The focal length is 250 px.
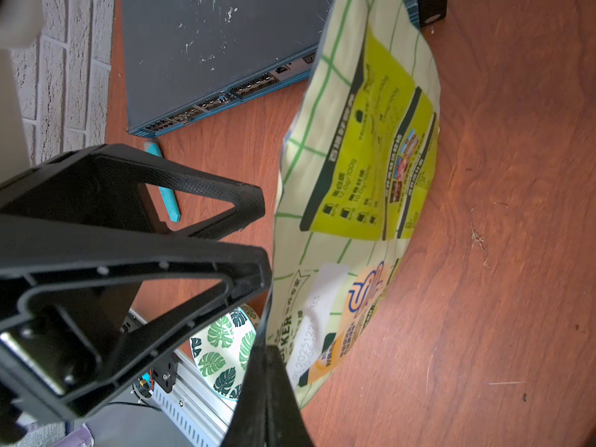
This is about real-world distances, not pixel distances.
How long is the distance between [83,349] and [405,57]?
0.17 metres

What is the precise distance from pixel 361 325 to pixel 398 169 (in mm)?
97

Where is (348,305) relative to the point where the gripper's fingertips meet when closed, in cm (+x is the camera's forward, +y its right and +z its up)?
(4.6, 3.8, 0.8)

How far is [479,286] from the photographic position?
243 mm

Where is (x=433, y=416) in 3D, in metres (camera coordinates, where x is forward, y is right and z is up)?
(0.263, 0.128, -0.173)

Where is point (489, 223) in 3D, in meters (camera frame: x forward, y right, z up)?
(0.238, 0.162, 0.000)

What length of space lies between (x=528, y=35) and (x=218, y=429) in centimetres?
57.4

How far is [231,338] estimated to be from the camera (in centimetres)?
35.6

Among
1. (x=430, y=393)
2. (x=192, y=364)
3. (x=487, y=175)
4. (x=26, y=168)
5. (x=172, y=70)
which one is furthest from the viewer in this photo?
(x=192, y=364)

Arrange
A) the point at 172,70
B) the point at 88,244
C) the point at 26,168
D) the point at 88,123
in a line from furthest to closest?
the point at 88,123 > the point at 172,70 > the point at 26,168 > the point at 88,244

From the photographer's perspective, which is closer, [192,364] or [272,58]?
[272,58]

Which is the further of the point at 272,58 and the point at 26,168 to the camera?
the point at 272,58

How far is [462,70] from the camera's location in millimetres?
241

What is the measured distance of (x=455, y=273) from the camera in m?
0.25

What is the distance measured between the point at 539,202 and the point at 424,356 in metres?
0.16

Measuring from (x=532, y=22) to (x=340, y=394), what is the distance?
0.37m

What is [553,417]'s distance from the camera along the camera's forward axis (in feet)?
0.74

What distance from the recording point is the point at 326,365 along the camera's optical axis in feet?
0.48

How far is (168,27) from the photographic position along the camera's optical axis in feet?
1.15

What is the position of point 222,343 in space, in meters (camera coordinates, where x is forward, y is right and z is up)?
(0.357, -0.113, -0.163)

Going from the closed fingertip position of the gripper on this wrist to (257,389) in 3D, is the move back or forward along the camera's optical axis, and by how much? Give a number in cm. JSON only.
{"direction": "back", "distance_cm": 2.4}

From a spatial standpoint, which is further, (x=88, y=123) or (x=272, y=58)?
(x=88, y=123)

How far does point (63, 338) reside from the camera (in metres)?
0.07

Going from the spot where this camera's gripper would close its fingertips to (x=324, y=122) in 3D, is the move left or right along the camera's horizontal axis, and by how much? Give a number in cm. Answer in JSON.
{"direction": "right", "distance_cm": 1.9}

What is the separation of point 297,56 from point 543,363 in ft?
1.09

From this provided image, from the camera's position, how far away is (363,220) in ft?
0.41

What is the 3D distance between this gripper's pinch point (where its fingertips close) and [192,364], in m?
0.41
